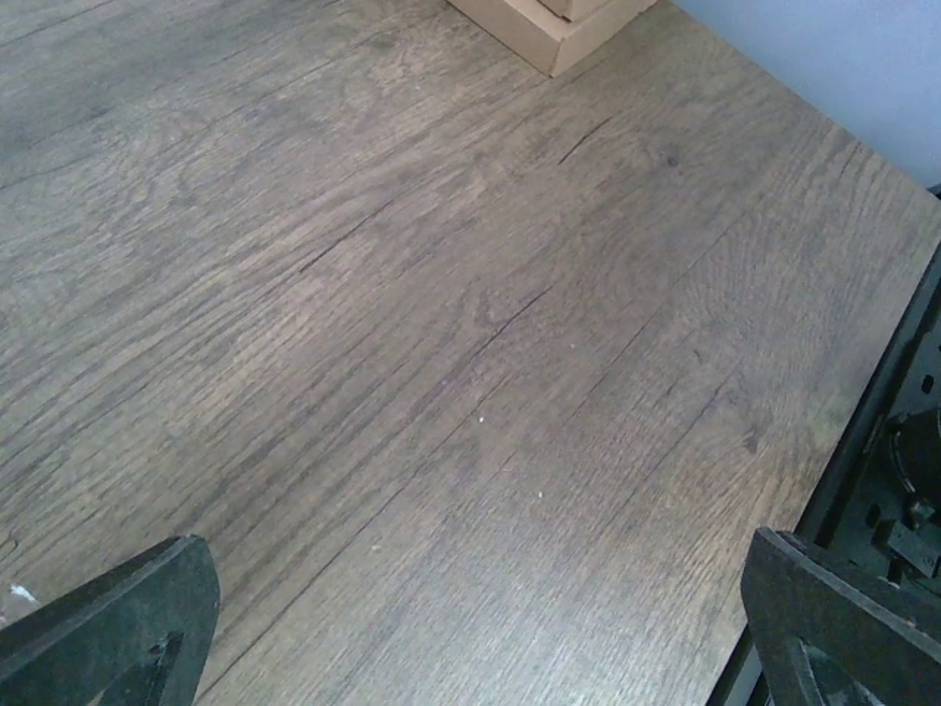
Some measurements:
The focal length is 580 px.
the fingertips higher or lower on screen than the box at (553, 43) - lower
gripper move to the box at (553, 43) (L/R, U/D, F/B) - 0.05 meters to the right, then 0.10 meters up, then 0.39 meters forward
